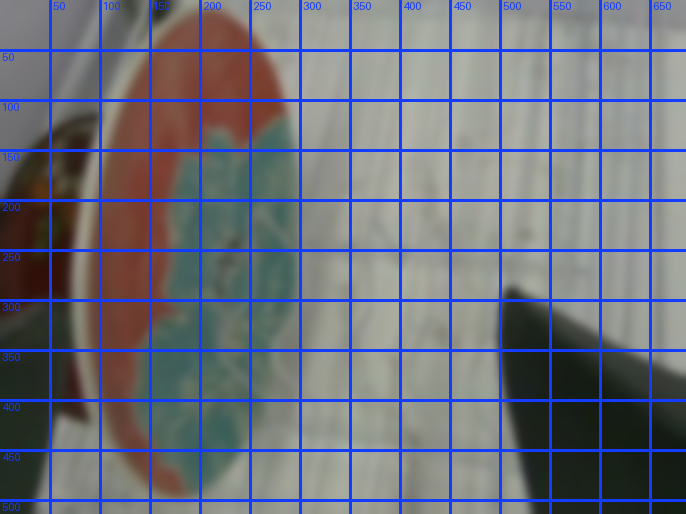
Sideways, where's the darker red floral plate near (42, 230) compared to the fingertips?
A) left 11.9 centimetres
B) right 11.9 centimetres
A) left 11.9 centimetres
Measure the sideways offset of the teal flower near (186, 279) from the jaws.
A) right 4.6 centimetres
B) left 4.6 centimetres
B) left 4.6 centimetres
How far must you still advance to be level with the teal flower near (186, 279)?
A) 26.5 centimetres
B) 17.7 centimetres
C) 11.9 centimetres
C) 11.9 centimetres
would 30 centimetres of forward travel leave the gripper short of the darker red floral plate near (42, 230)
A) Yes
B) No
B) No
